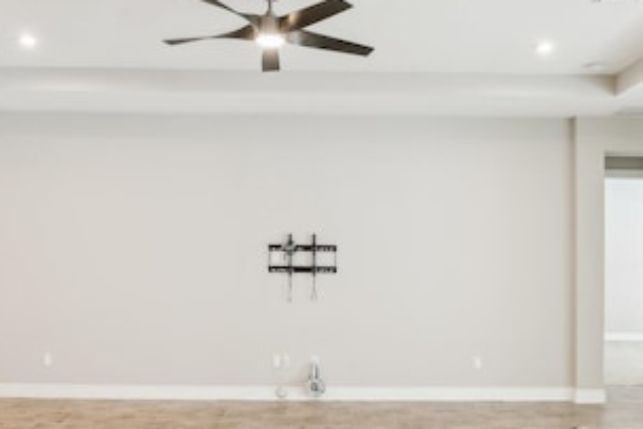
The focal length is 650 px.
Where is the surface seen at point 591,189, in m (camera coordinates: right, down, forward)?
(2.71, -0.24, 6.45)

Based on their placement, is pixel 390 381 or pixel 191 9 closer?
pixel 191 9

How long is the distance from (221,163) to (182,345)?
6.22 ft

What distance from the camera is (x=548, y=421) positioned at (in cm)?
561

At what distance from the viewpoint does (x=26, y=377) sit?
6622mm

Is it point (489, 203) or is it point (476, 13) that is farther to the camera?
point (489, 203)

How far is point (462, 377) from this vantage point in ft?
21.2

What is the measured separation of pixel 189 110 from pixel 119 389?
290 cm

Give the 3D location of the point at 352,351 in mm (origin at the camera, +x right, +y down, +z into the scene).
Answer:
(320, 1412, 6537)

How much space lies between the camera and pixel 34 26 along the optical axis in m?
4.79

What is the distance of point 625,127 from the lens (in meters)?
6.52

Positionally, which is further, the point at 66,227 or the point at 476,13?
the point at 66,227

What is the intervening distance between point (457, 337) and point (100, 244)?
12.4 ft

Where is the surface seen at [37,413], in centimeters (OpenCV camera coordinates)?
(-262, 185, 598)

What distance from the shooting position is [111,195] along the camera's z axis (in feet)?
22.1

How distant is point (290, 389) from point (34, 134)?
12.1ft

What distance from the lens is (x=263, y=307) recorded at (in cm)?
660

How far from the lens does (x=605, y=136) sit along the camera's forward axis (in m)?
6.50

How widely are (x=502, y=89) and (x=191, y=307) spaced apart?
368cm

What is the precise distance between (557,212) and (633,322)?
590cm

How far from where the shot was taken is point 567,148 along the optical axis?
6.61 metres
